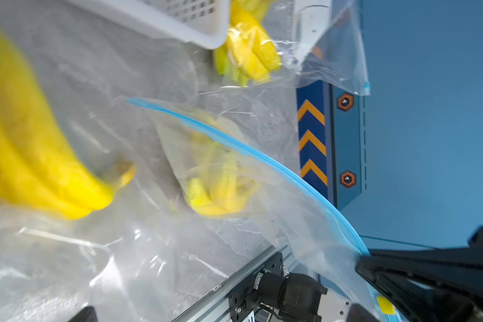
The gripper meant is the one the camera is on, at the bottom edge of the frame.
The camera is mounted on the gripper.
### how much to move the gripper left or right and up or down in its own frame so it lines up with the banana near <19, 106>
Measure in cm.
It's 15.2 centimeters to the left and 4.8 centimeters up.

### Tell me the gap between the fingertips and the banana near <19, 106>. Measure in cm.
Something like 20.4 centimeters.

